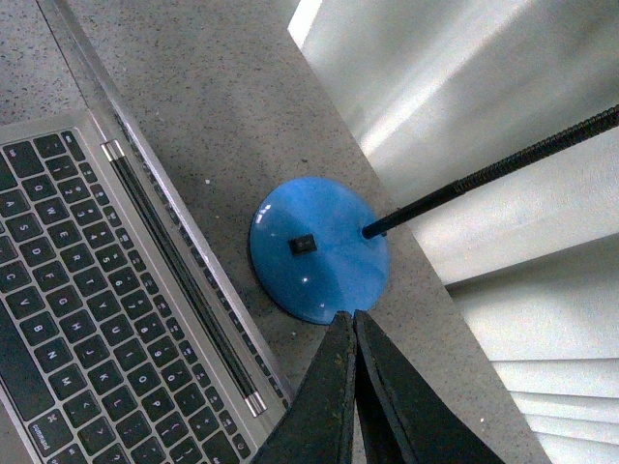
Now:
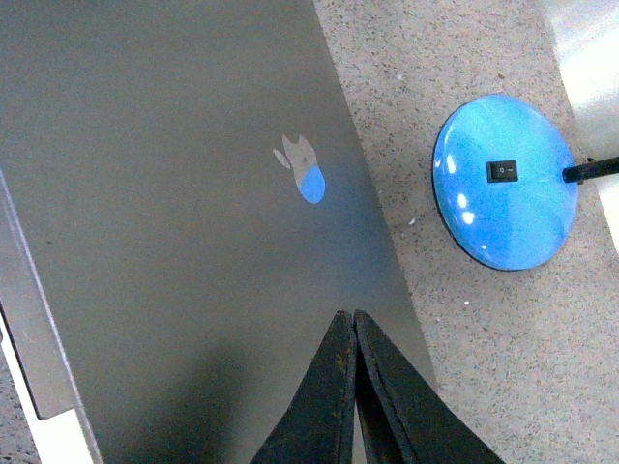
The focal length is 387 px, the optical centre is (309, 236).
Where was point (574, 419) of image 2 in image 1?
hidden
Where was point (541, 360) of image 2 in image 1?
hidden
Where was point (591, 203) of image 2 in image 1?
[408, 245]
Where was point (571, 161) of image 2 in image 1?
[371, 218]
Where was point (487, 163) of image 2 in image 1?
[289, 241]
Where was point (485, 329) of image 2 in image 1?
hidden
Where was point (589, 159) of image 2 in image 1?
[396, 209]
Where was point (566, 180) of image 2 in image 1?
[366, 237]
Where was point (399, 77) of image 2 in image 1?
[207, 182]
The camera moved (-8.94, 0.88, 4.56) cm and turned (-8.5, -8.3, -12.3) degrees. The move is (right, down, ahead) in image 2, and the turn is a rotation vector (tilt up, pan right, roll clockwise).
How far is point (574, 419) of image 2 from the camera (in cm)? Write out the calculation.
In image 1: hidden, so can't triangulate
Depth by eye ~ 30.6 cm
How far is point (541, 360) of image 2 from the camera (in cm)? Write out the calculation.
In image 1: hidden, so can't triangulate
Depth by eye ~ 30.0 cm
